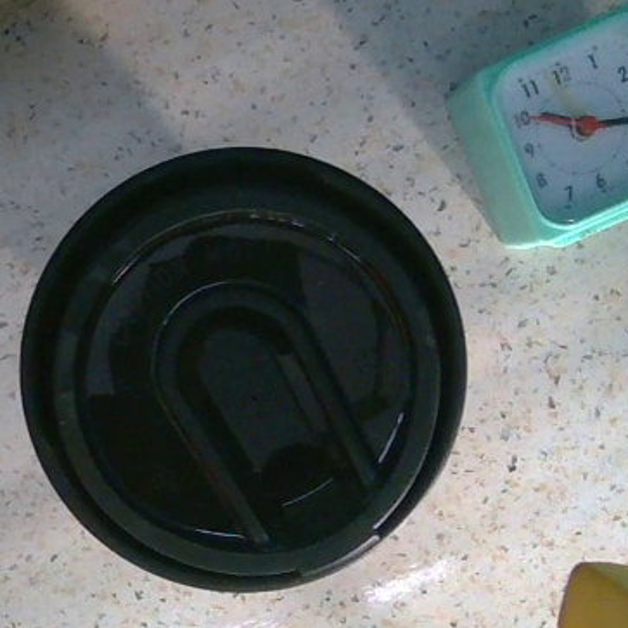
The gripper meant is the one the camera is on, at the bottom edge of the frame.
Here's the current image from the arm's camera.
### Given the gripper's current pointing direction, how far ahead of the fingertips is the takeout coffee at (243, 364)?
3.9 cm

